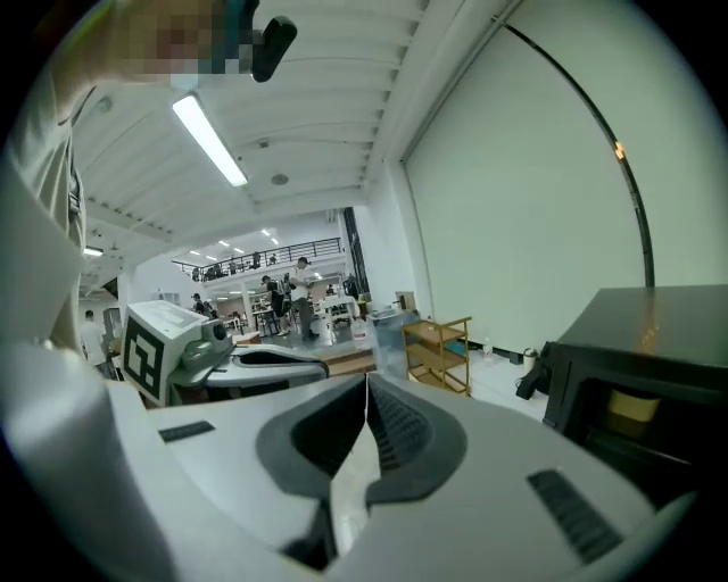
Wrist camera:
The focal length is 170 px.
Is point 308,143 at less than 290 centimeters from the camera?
Yes.
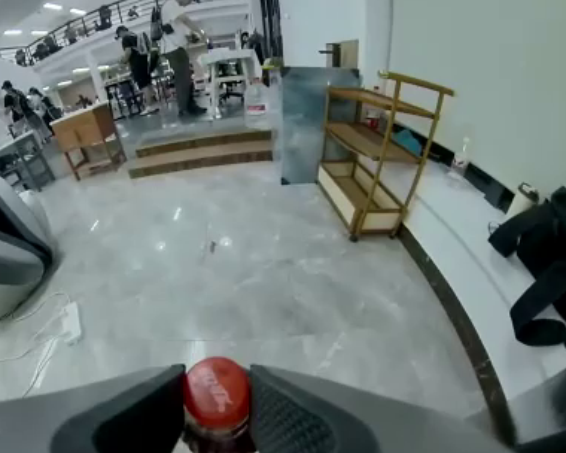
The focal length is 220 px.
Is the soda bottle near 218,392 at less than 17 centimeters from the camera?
Yes.
